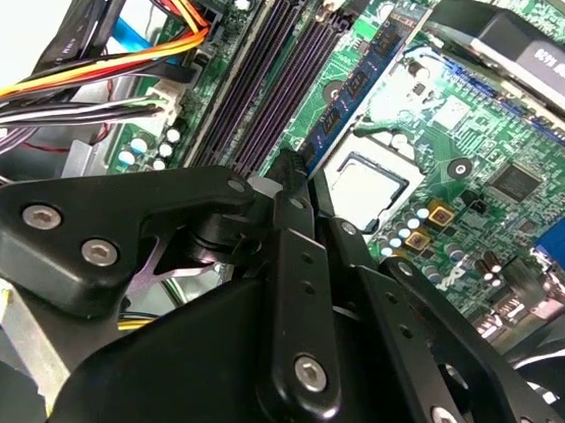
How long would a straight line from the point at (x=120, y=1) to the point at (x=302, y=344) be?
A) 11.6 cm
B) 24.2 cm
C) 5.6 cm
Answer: A) 11.6 cm
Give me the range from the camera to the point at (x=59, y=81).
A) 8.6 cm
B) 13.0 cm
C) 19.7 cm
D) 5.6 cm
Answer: B) 13.0 cm
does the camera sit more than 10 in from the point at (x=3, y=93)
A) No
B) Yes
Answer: A) No
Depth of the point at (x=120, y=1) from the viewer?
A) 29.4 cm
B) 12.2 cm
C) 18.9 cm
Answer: B) 12.2 cm
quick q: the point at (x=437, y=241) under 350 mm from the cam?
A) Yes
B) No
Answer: A) Yes
